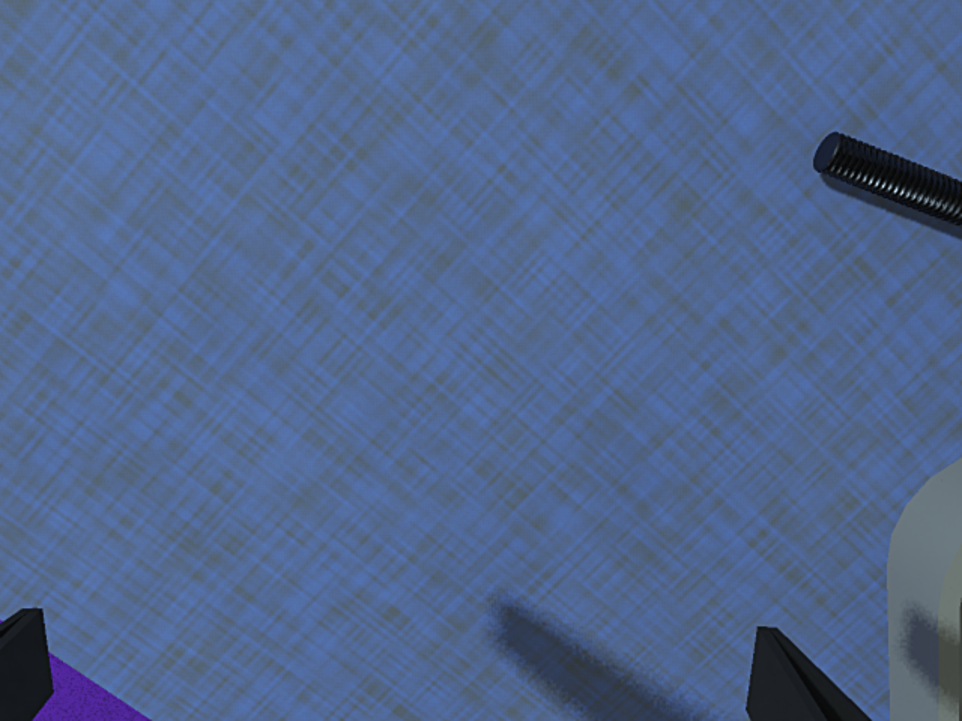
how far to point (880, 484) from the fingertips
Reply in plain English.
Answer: approx 6.1 inches
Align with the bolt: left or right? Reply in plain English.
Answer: Should be right.
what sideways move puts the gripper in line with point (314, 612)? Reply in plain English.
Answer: It's 1.3 inches to the left.
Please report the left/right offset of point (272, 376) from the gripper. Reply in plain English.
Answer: Roughly 1.6 inches to the left.
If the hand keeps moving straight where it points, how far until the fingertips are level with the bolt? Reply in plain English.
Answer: 3.2 inches more.
